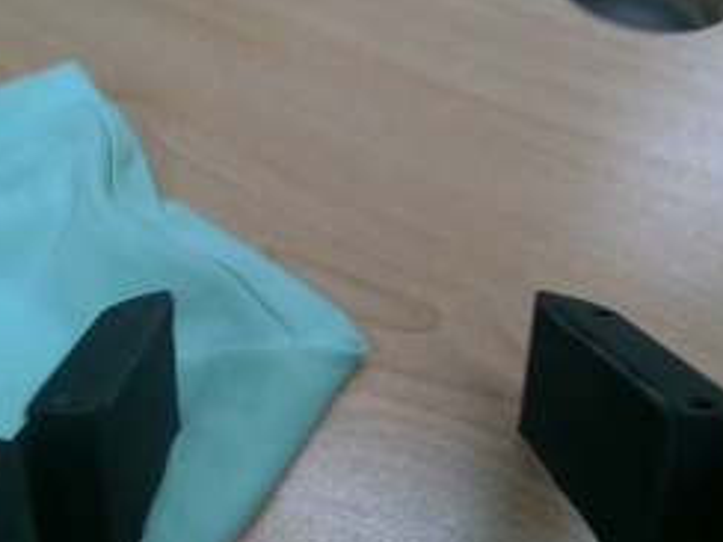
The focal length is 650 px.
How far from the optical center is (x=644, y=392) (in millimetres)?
71

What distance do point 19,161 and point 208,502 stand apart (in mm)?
78

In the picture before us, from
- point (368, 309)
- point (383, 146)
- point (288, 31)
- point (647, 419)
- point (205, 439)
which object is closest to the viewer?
point (647, 419)

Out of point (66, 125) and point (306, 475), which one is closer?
point (306, 475)

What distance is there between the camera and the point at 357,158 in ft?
0.47

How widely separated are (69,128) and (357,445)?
85 mm

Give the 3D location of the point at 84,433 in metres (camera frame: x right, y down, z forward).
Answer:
(-0.027, 0.016, 0.060)

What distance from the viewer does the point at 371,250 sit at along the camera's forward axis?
131 millimetres

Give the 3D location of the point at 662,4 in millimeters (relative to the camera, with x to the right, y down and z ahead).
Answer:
(84, -75, 194)

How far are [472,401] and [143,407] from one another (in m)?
0.06

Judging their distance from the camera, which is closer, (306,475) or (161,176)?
(306,475)

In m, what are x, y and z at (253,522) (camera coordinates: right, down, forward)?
(-0.017, 0.040, 0.099)

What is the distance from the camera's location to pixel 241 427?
0.335 ft

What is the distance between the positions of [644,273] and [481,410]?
0.149ft

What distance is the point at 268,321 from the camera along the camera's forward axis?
0.363 feet

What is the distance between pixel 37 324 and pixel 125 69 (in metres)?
0.07

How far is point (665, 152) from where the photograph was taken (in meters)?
0.15

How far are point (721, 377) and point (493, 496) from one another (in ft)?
0.16

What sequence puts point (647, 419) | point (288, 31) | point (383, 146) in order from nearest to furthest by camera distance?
point (647, 419) < point (383, 146) < point (288, 31)

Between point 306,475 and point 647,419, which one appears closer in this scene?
point 647,419

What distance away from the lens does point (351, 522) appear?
0.330 ft

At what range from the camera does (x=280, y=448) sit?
0.10 m

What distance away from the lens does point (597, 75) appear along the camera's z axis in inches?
6.45
